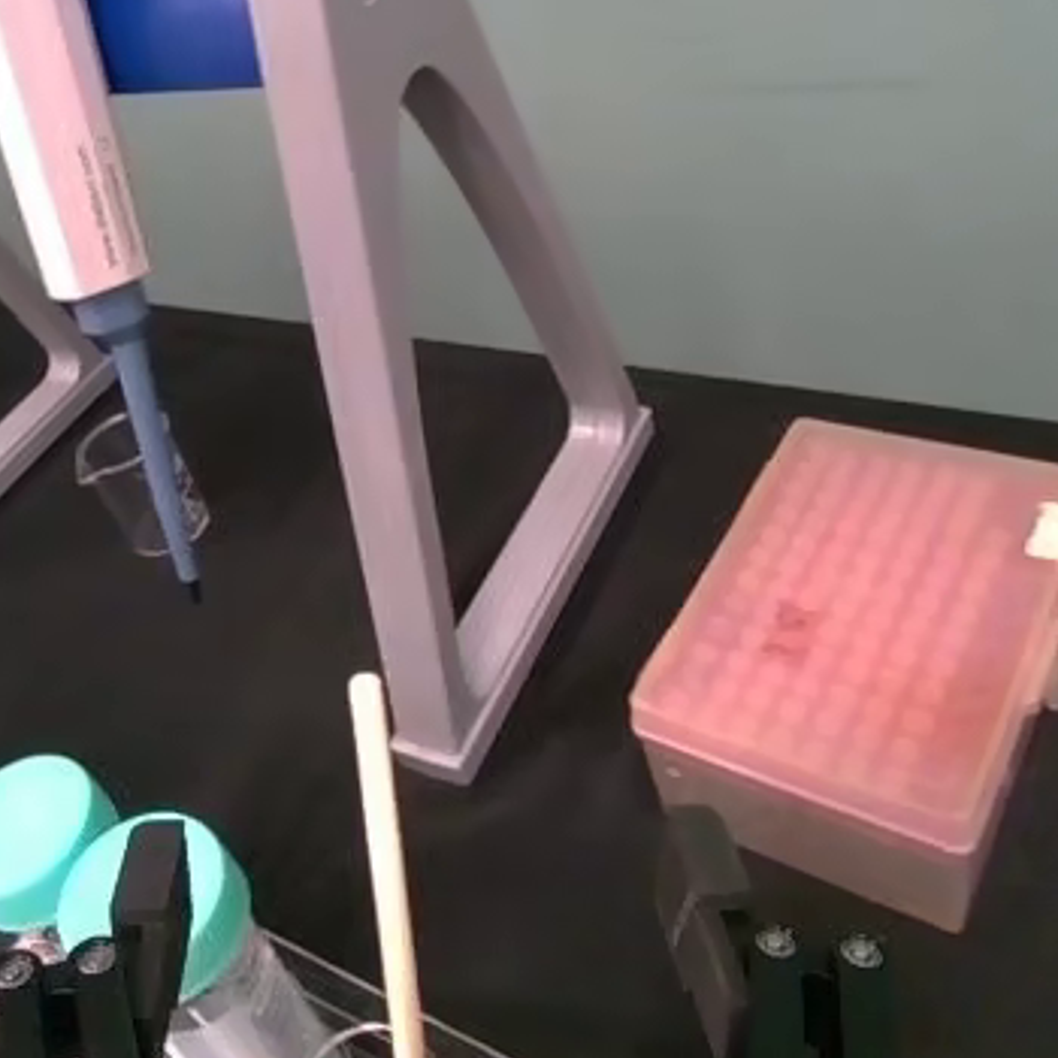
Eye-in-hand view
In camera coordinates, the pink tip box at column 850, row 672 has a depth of 29.4cm.
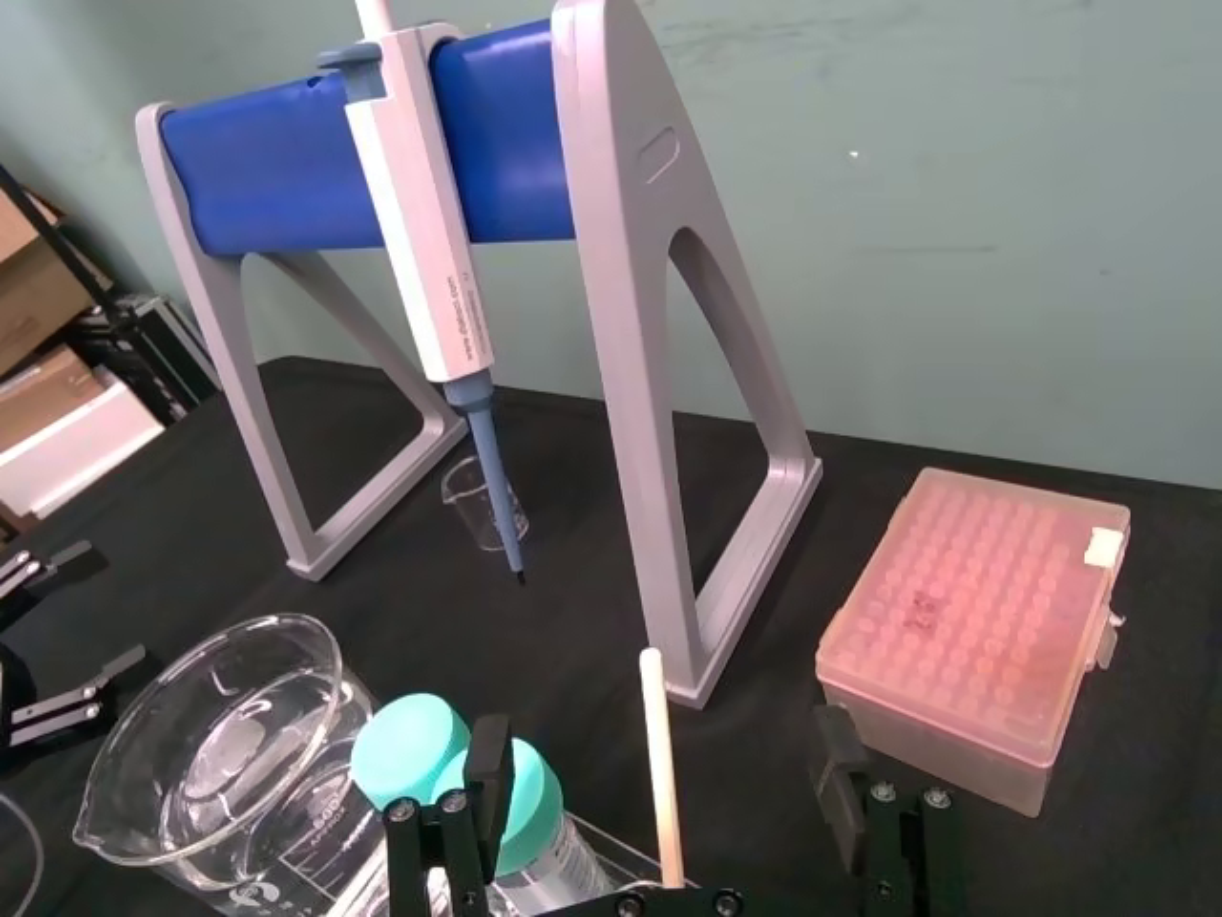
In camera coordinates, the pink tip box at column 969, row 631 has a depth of 27.9cm.
